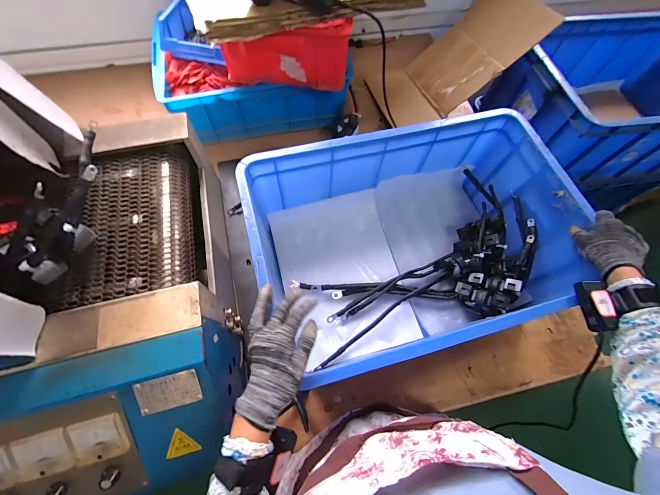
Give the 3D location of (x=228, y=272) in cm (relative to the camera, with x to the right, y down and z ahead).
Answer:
(-24.2, 6.0, 68.4)

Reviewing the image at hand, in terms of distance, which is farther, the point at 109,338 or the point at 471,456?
the point at 109,338

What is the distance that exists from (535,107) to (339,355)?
0.861 metres

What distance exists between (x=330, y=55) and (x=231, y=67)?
245 mm

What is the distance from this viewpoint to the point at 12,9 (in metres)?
0.785

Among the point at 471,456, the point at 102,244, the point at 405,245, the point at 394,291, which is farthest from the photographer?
the point at 405,245

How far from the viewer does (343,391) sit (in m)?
0.594

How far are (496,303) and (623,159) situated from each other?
826mm

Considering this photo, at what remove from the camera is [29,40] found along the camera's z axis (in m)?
0.842

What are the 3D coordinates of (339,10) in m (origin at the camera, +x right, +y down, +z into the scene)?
(0.020, -0.484, 0.582)

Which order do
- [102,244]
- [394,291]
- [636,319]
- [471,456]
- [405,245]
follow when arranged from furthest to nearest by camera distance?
1. [405,245]
2. [394,291]
3. [102,244]
4. [636,319]
5. [471,456]

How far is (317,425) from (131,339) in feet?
1.249

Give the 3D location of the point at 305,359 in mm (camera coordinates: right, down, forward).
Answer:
(-32, 143, 365)

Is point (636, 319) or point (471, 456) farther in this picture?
point (636, 319)

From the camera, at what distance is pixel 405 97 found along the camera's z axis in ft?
2.999

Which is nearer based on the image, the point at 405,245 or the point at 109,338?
the point at 109,338

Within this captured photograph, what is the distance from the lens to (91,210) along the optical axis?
0.528m

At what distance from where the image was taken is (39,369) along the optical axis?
1.300ft

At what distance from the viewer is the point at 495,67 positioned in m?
0.791

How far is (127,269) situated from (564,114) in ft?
3.378

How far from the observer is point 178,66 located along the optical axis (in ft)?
2.522

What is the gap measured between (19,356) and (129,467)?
8.29 inches

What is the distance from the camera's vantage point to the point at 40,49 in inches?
34.24
